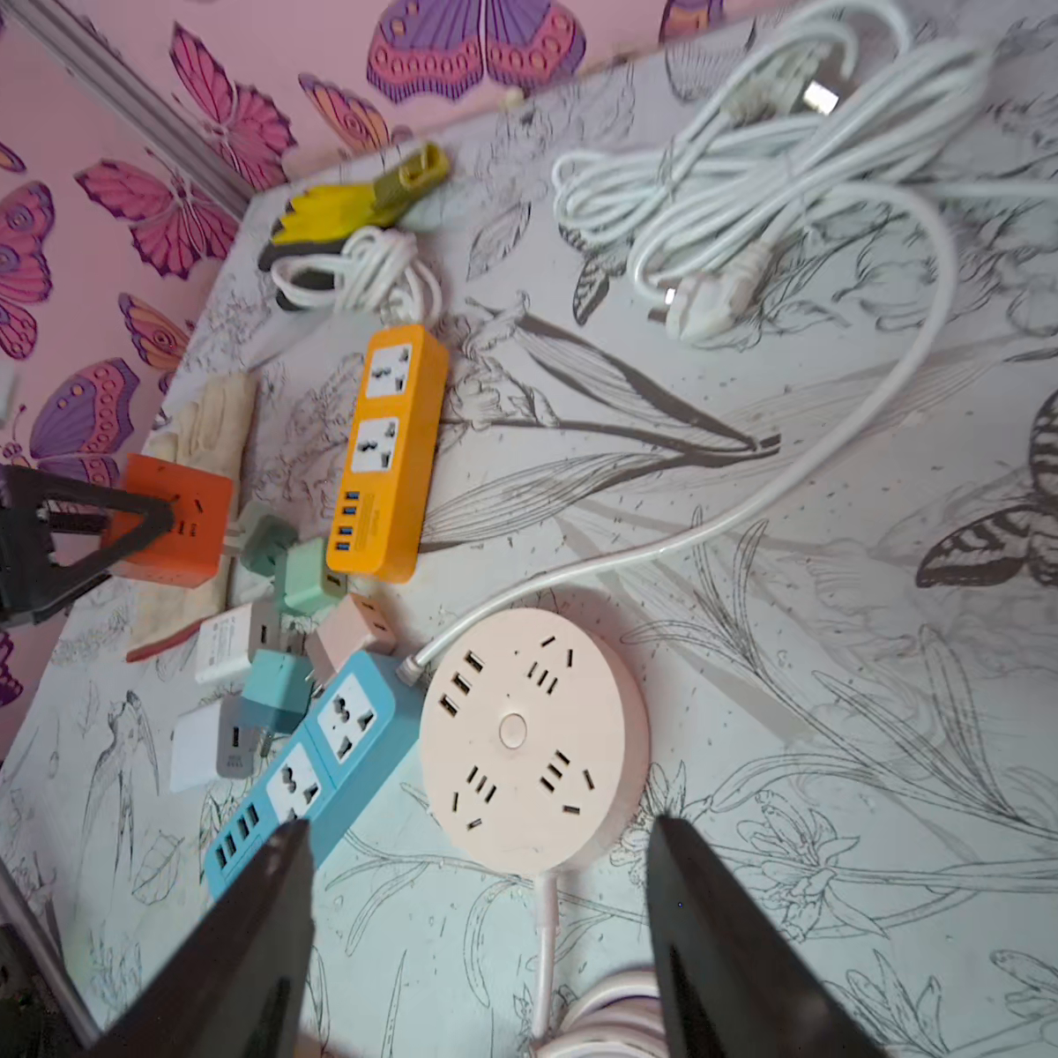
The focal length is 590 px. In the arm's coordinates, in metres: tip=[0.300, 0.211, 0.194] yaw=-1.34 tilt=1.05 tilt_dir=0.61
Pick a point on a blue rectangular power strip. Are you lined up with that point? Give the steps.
Blue rectangular power strip: at (315, 760)
Going straight down, the gripper lands at: (736, 857)
Gap right in the image ≈ -0.212 m
Gap up in the image ≈ 0.043 m
Image right, in the arm's axes = (cos(yaw), sin(yaw)) = (cos(-1.34), sin(-1.34)) = (0.229, -0.973)
Image up, in the arm's axes = (-sin(yaw), cos(yaw)) = (0.973, 0.229)
Move = gap right × image right + gap up × image up = -0.212 × (0.229, -0.973) + 0.043 × (0.973, 0.229) = (-0.007, 0.216) m
Goal = tip + move = (0.300, 0.211) + (-0.007, 0.216) = (0.293, 0.427) m
Length of the move = √((-0.007)² + 0.216²) = 0.216 m
Lined up (within 0.02 m)? 0.216 ≥ 0.02, so no
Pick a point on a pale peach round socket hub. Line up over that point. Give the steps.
Pale peach round socket hub: at (531, 742)
Going straight down, the gripper lands at: (736, 857)
Gap right in the image ≈ -0.075 m
Gap up in the image ≈ 0.041 m
Image right, in the arm's axes = (cos(yaw), sin(yaw)) = (cos(-1.34), sin(-1.34)) = (0.229, -0.973)
Image up, in the arm's axes = (-sin(yaw), cos(yaw)) = (0.973, 0.229)
Move = gap right × image right + gap up × image up = -0.075 × (0.229, -0.973) + 0.041 × (0.973, 0.229) = (0.023, 0.082) m
Goal = tip + move = (0.300, 0.211) + (0.023, 0.082) = (0.323, 0.293) m
Length of the move = √(0.023² + 0.082²) = 0.085 m
Lined up before moving (within 0.02 m)? 0.085 ≥ 0.02, so no
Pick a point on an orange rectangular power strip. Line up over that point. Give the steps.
Orange rectangular power strip: at (390, 447)
Going straight down, the gripper lands at: (736, 857)
Gap right in the image ≈ -0.163 m
Gap up in the image ≈ 0.213 m
Image right, in the arm's axes = (cos(yaw), sin(yaw)) = (cos(-1.34), sin(-1.34)) = (0.229, -0.973)
Image up, in the arm's axes = (-sin(yaw), cos(yaw)) = (0.973, 0.229)
Move = gap right × image right + gap up × image up = -0.163 × (0.229, -0.973) + 0.213 × (0.973, 0.229) = (0.170, 0.207) m
Goal = tip + move = (0.300, 0.211) + (0.170, 0.207) = (0.470, 0.418) m
Length of the move = √(0.170² + 0.207²) = 0.268 m
Lined up before moving (within 0.02 m)? 0.268 ≥ 0.02, so no
